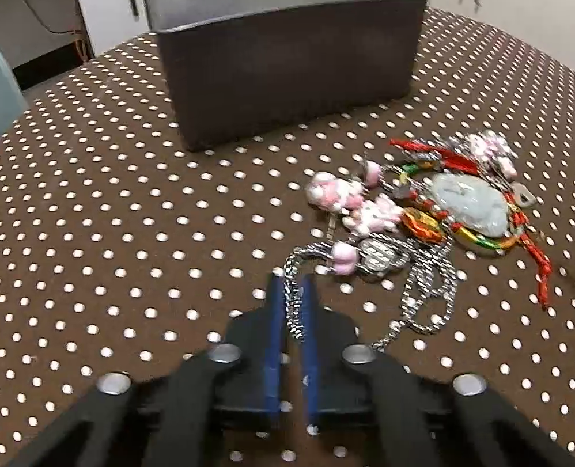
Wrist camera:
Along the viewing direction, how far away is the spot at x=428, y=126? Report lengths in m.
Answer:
0.187 m
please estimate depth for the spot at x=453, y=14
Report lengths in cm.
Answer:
29.7 cm
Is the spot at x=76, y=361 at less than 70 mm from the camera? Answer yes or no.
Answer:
no
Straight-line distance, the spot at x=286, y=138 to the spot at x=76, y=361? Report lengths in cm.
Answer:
14.4 cm
